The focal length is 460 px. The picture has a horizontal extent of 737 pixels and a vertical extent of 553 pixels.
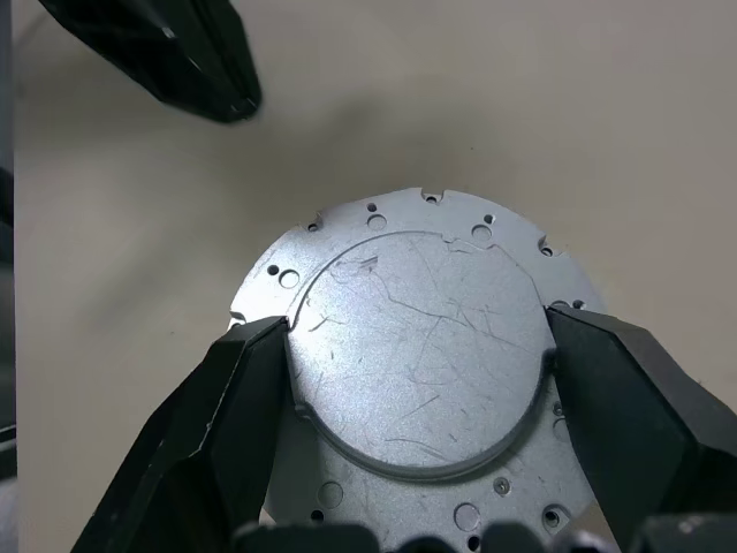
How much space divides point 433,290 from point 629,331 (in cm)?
3.8

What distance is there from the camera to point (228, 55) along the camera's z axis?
0.089 metres

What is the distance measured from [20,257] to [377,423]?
12.6cm

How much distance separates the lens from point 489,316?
0.096 meters

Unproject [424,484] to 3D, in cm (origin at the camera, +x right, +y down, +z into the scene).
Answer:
(1.1, 3.9, 8.4)

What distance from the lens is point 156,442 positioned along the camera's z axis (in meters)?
0.061

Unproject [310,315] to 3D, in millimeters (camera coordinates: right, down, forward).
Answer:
(-12, 9, 99)

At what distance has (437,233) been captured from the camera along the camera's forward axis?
0.105 m

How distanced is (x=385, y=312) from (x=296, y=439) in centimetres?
3.1

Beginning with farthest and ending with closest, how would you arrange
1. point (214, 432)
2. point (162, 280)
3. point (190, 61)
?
point (162, 280) > point (190, 61) > point (214, 432)

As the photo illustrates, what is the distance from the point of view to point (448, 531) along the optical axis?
0.080 meters

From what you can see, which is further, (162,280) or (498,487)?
(162,280)

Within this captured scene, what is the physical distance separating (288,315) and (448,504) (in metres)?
0.049

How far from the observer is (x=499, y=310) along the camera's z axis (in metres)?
0.096

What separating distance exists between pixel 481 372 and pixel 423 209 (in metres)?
0.040

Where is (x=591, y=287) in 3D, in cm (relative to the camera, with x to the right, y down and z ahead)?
(5.0, 0.3, 10.1)

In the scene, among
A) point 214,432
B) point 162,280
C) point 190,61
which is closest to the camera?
point 214,432

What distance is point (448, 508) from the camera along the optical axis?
82 mm

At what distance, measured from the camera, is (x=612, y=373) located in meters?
0.074

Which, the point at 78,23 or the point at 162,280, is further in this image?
the point at 162,280

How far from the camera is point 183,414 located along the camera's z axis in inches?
2.52

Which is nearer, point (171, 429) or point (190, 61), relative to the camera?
point (171, 429)
